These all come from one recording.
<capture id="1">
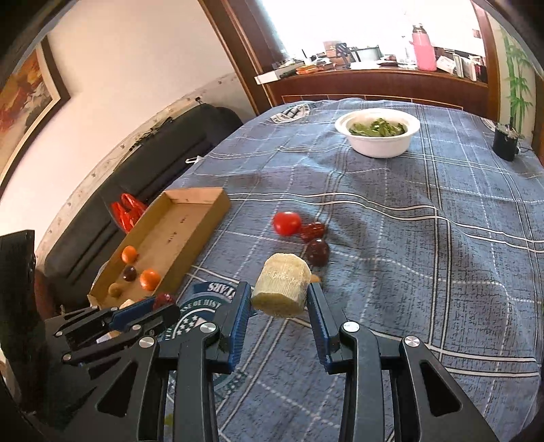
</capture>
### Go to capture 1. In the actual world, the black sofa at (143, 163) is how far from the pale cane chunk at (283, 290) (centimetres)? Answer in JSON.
{"answer_cm": 134.9}

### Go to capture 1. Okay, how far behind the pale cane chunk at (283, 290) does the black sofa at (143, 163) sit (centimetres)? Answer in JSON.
{"answer_cm": 94.2}

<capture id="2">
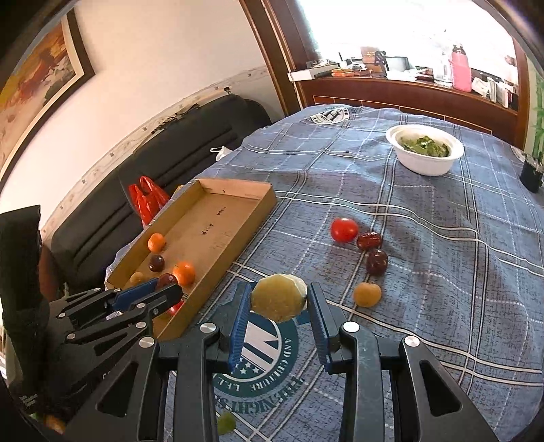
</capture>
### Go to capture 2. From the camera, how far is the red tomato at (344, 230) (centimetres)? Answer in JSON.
{"answer_cm": 24.2}

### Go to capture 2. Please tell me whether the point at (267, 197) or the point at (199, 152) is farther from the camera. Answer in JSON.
{"answer": "point at (199, 152)"}

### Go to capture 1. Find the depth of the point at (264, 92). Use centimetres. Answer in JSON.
{"answer_cm": 131.5}

